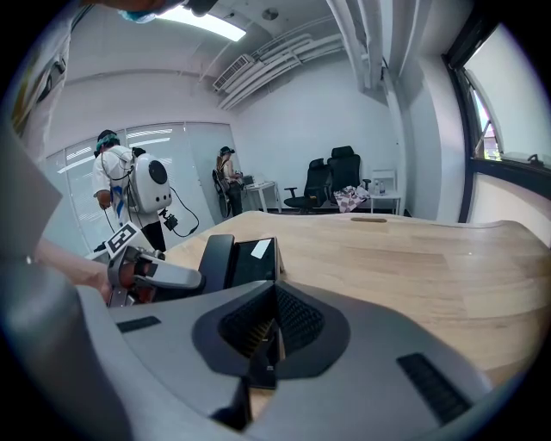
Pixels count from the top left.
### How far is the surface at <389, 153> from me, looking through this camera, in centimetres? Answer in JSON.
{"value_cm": 145.9}

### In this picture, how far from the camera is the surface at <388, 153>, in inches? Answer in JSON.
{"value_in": 57.7}

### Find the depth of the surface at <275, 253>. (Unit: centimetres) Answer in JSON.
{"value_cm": 17.6}

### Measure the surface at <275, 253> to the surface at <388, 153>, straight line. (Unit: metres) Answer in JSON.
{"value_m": 2.349}

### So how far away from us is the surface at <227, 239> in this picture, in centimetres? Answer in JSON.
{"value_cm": 20.6}

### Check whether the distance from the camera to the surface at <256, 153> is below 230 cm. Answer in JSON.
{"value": false}

